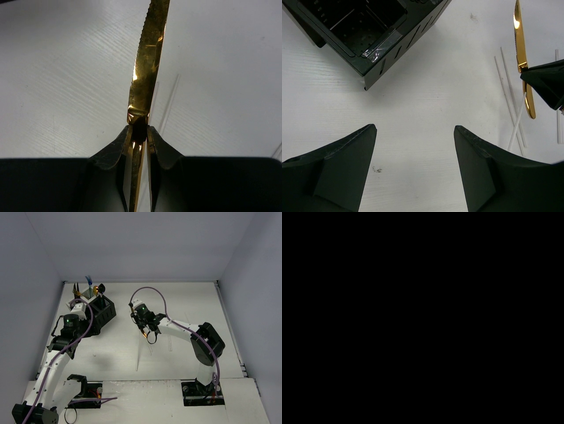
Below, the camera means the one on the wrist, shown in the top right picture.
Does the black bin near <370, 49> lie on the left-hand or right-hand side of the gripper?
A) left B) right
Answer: A
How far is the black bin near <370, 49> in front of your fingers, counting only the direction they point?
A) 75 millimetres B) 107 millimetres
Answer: A
